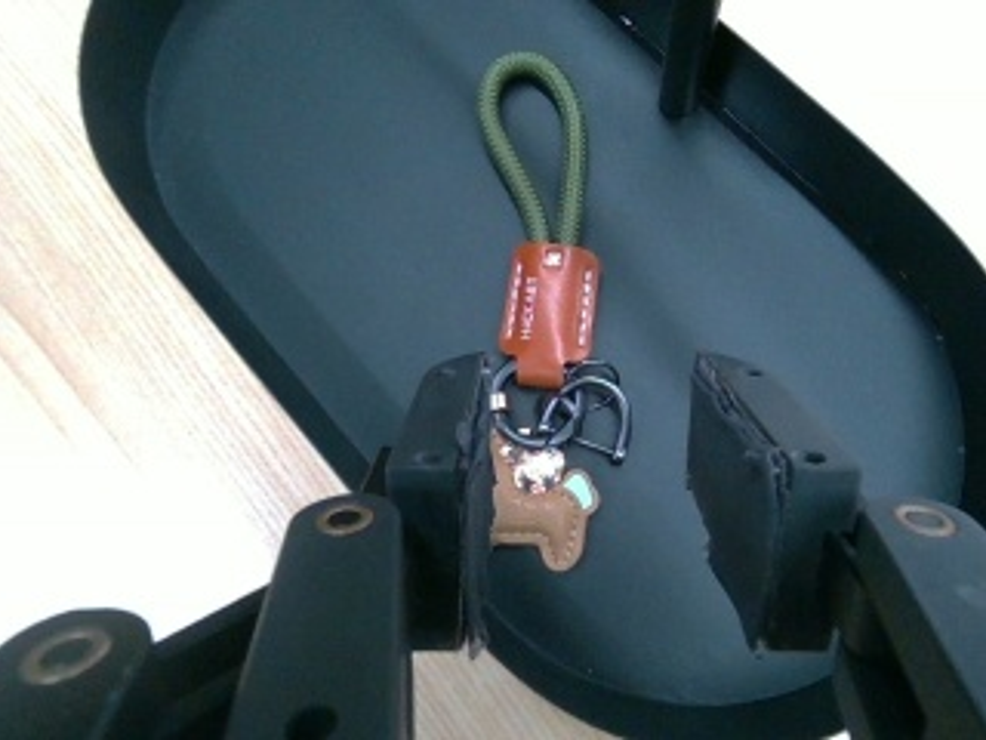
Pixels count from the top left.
is the orange tag located at 546,328 thinner than 1.1 cm across
nope
How long is the orange tag located at 546,328 please in centimeters?
4.1 cm
How far does the orange tag located at 546,328 lie from the point of view of this shot in centimeters?
19.0 cm
Depth to the dark oval tray located at 278,112, please. Give it in centimeters.
21.6 cm
